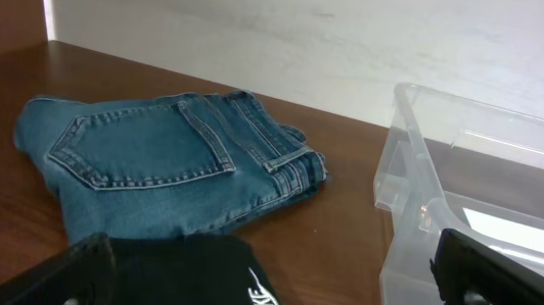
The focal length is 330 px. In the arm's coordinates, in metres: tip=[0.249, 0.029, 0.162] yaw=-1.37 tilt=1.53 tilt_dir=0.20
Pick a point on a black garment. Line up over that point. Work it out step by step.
Black garment: at (189, 274)
Spot straight below the gripper: below the image
Gap right in the image ≈ -0.037 m
Gap up in the image ≈ 0.095 m
Image right, in the arm's axes = (cos(yaw), sin(yaw)) = (cos(-1.37), sin(-1.37)) = (0.199, -0.980)
Image up, in the arm's axes = (-sin(yaw), cos(yaw)) = (0.980, 0.199)
Move = gap right · image right + gap up · image up = -0.037 · (0.199, -0.980) + 0.095 · (0.980, 0.199) = (0.086, 0.055) m
New position = tip + move = (0.249, 0.029) + (0.086, 0.055) = (0.335, 0.084) m
Length of the move = √(0.086² + 0.055²) = 0.102 m
Lined up before the move (within 0.02 m)? 0.102 ≥ 0.02, so no
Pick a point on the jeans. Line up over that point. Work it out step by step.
Jeans: at (169, 166)
Spot straight below the gripper: below the image
Gap right in the image ≈ -0.080 m
Gap up in the image ≈ 0.190 m
Image right, in the arm's axes = (cos(yaw), sin(yaw)) = (cos(-1.37), sin(-1.37)) = (0.199, -0.980)
Image up, in the arm's axes = (-sin(yaw), cos(yaw)) = (0.980, 0.199)
Move = gap right · image right + gap up · image up = -0.080 · (0.199, -0.980) + 0.190 · (0.980, 0.199) = (0.170, 0.116) m
New position = tip + move = (0.249, 0.029) + (0.170, 0.116) = (0.419, 0.145) m
Length of the move = √(0.170² + 0.116²) = 0.206 m
Lined up before the move (within 0.02 m)? 0.206 ≥ 0.02, so no
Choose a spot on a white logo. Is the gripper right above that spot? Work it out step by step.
White logo: at (260, 294)
Spot straight below the gripper: below the image
Gap right in the image ≈ 0.017 m
Gap up in the image ≈ 0.086 m
Image right, in the arm's axes = (cos(yaw), sin(yaw)) = (cos(-1.37), sin(-1.37)) = (0.199, -0.980)
Image up, in the arm's axes = (-sin(yaw), cos(yaw)) = (0.980, 0.199)
Move = gap right · image right + gap up · image up = 0.017 · (0.199, -0.980) + 0.086 · (0.980, 0.199) = (0.088, 0.000) m
New position = tip + move = (0.249, 0.029) + (0.088, 0.000) = (0.337, 0.029) m
Length of the move = √(0.088² + 0.000²) = 0.088 m
Lined up (within 0.02 m)? 0.088 ≥ 0.02, so no
